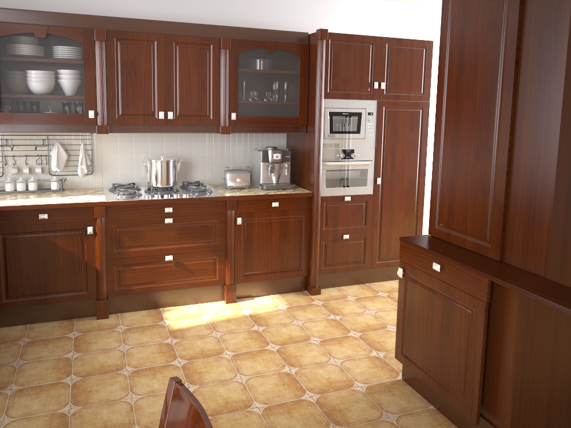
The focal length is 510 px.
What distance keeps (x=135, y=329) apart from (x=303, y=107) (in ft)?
6.57

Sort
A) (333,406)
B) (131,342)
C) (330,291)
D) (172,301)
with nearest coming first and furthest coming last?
(333,406) < (131,342) < (172,301) < (330,291)

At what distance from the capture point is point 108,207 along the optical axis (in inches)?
134

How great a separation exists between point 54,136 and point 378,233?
2.65m

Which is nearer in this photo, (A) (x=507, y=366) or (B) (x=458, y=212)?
(A) (x=507, y=366)

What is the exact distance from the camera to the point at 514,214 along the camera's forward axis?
2.17m

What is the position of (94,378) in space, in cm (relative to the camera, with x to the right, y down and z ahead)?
(-102, 87, 277)

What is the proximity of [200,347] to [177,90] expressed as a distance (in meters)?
1.75

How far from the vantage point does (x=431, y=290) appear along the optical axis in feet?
8.03

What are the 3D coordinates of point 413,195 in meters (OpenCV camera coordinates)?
(1.08, -0.16, 4.28)

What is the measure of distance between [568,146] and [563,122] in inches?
4.0

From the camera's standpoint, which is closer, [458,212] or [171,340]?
[458,212]

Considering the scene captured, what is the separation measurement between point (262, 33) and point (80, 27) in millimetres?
1260

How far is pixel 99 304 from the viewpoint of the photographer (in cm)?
347

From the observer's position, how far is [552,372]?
2.16 meters

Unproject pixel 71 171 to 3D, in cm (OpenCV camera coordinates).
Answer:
(-161, -32, 381)

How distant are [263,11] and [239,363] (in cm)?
277

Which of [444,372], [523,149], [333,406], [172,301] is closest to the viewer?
[523,149]

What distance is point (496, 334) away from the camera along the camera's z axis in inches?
84.9

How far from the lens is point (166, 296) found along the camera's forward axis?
3.70 metres

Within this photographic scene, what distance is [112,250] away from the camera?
3472 mm

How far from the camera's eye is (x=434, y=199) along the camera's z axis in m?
2.63

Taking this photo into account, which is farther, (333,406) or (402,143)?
(402,143)
